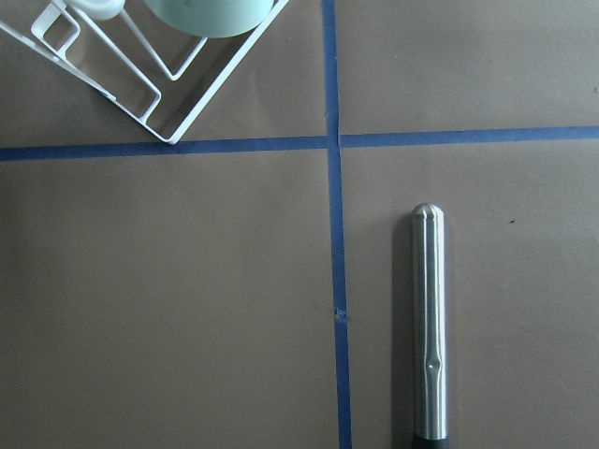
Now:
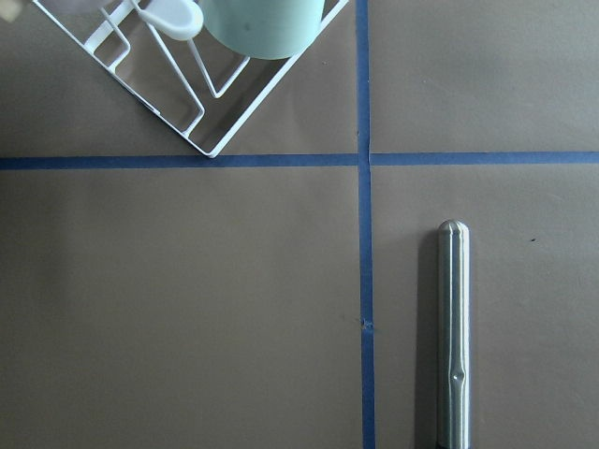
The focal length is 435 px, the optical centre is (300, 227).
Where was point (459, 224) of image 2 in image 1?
[433, 207]
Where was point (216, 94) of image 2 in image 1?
[172, 76]
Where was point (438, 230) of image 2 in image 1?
[411, 214]
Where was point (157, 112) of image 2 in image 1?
[112, 98]
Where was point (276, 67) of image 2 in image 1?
[237, 46]
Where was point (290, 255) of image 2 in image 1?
[258, 245]
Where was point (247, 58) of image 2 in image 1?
[204, 38]
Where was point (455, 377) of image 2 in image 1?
[430, 366]
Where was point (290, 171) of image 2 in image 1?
[256, 156]
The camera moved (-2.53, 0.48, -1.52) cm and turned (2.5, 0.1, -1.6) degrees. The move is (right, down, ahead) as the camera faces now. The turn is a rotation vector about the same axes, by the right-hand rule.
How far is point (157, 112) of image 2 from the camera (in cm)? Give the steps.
Match in image 1: (112, 98)
Lens distortion: small
Without the rotation = (112, 98) rotated by (-2.5, -0.1, 1.6) degrees = (117, 113)
Shift in x = 117 − 157 = -40 px
Pixels from centre = 117 − 300 = -183 px
Depth = (focal length × move right − pixels from centre × move ahead) / shift = (435 × (-2.53) − (-183) × (-1.52)) / (-40) = (-1100.55 − 278.16) / (-40) = -1378.71 / (-40) = 34.5 cm
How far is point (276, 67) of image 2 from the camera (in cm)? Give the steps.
Match in image 1: (237, 46)
Lens distortion: small
Without the rotation = (237, 46) rotated by (-2.5, -0.1, 1.6) degrees = (242, 66)
Shift in x = 242 − 276 = -34 px
Pixels from centre = 242 − 300 = -58 px
Depth = (focal length × move right − pixels from centre × move ahead) / shift = (435 × (-2.53) − (-58) × (-1.52)) / (-34) = (-1100.55 − 88.16) / (-34) = -1188.71 / (-34) = 35.0 cm
